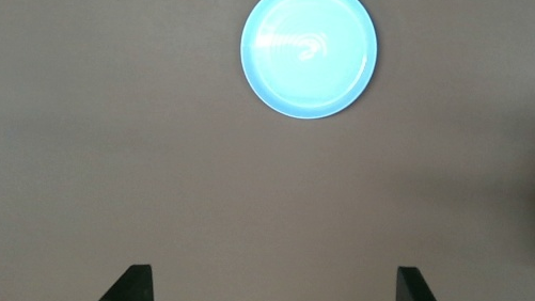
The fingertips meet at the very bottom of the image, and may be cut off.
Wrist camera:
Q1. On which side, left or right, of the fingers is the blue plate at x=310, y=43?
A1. I'm going with right.

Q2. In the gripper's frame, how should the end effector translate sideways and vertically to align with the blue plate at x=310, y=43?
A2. Shift 0.023 m to the right and 0.151 m up.

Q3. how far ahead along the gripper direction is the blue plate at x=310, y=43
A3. Close to 0.420 m.

